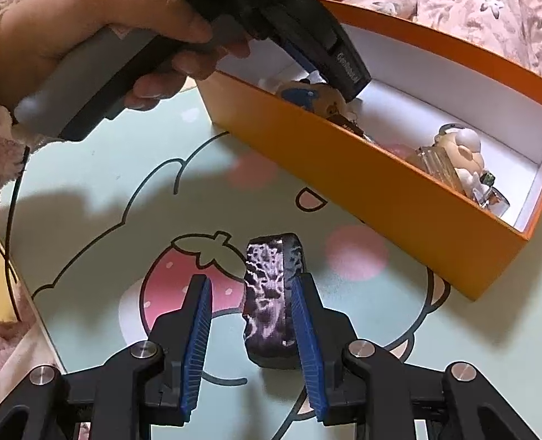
What depth would a depth sensor at the camera report for the mint cartoon table near x=501, y=347? Roughly is fine.
The depth is 14 centimetres.

Does the gap between the lens and the box near x=362, y=180 exceed 9 centimetres?
yes

Please tell me the depth of the spot at x=187, y=247 as seen from the camera. Roughly is fine.
I'd estimate 21 centimetres.

Is the camera more than 37 centimetres away from the spot at x=471, y=48?
no

